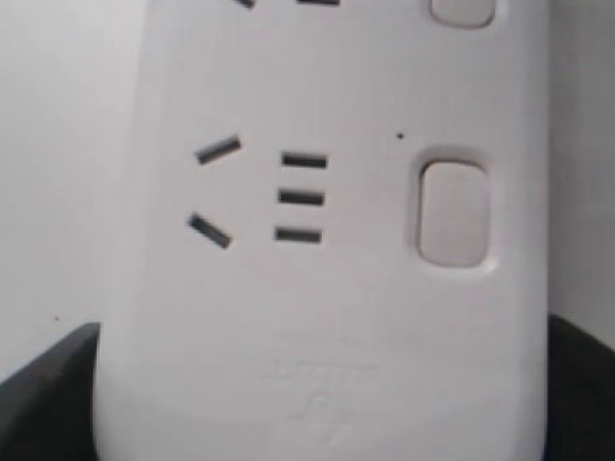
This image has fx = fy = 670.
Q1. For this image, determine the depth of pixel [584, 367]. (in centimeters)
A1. 10.2 centimeters

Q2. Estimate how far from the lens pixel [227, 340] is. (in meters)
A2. 0.103 meters

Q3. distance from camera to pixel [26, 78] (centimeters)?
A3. 14.4 centimeters

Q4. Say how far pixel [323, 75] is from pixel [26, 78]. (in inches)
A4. 2.8 inches

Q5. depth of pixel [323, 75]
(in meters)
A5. 0.113 meters

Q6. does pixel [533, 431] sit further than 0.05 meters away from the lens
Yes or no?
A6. Yes

